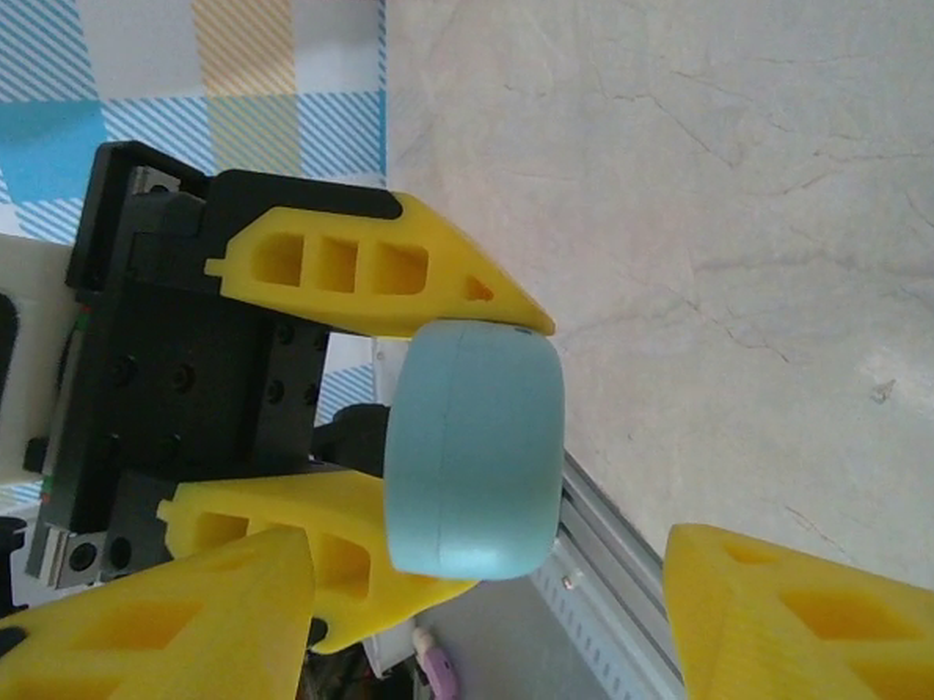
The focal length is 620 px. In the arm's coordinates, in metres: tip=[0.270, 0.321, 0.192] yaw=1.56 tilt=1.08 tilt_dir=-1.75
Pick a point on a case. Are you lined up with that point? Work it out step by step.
Case: at (476, 449)
Where the gripper would land if it went straight down: (486, 558)
Error right in the image ~ -0.004 m
Error up in the image ~ 0.017 m
Image right, in the arm's axes = (cos(yaw), sin(yaw)) = (cos(1.56), sin(1.56)) = (0.011, 1.000)
Image up, in the arm's axes = (-sin(yaw), cos(yaw)) = (-1.000, 0.011)
Move = error right * image right + error up * image up = -0.004 * (0.011, 1.000) + 0.017 * (-1.000, 0.011) = (-0.017, -0.004) m
Target = tip + move = (0.270, 0.321) + (-0.017, -0.004) = (0.253, 0.317) m
Length of the move = sqrt((-0.017)**2 + (-0.004)**2) = 0.017 m
Lined up (within 0.02 m)? 0.017 < 0.02, so yes
